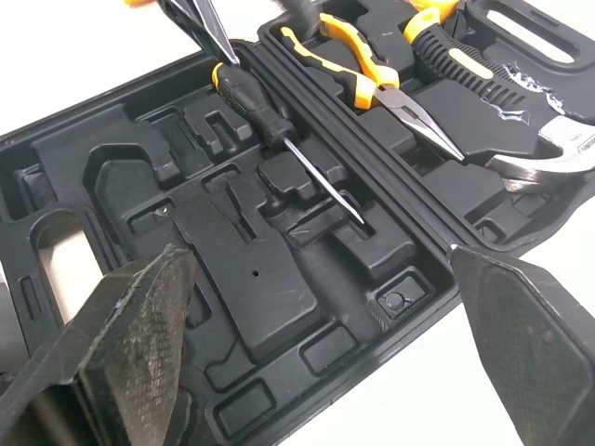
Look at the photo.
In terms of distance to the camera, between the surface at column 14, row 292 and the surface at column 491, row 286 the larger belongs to the surface at column 14, row 292.
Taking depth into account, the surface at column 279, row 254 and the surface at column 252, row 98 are 10.9 centimetres apart.
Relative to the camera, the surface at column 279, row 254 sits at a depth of 19.3 centimetres.
